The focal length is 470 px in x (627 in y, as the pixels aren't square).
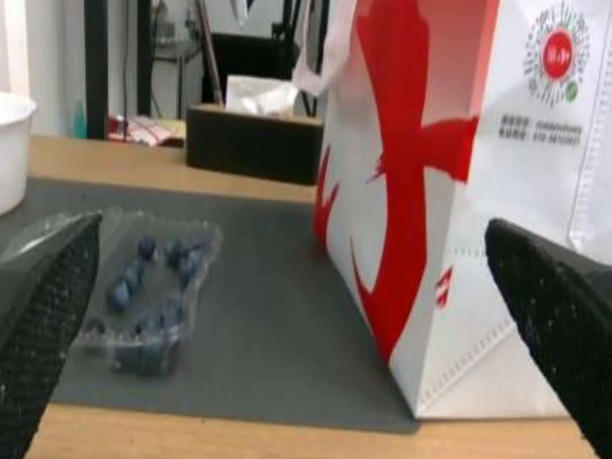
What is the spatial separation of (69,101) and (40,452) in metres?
0.888

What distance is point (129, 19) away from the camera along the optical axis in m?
1.224

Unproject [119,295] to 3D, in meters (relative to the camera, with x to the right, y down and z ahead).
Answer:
(-0.163, 0.044, 0.383)

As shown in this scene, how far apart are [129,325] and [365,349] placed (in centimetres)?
19.1

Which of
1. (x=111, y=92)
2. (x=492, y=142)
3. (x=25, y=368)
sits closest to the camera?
(x=25, y=368)

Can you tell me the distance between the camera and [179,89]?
1868mm

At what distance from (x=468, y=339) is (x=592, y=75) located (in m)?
0.134

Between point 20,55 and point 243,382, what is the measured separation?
2.364ft

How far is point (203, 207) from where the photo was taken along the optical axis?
24.33 inches

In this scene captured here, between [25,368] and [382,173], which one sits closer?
[25,368]

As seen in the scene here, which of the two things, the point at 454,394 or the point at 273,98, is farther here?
the point at 273,98

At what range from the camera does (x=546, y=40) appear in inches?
10.40

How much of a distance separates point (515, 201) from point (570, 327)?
20.1cm

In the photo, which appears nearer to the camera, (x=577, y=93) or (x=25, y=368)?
(x=25, y=368)

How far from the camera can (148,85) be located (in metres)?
1.455

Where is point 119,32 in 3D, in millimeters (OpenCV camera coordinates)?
(-477, -375, 1108)

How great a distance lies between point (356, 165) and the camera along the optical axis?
0.402 meters

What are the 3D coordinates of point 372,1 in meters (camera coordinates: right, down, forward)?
(0.048, -0.128, 0.350)

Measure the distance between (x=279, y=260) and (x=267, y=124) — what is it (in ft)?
0.903

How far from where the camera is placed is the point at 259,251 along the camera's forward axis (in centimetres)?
52.2

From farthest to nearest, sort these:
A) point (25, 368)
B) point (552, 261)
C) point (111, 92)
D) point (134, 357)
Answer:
1. point (111, 92)
2. point (134, 357)
3. point (552, 261)
4. point (25, 368)

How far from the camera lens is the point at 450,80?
279 millimetres

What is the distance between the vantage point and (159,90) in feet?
5.881
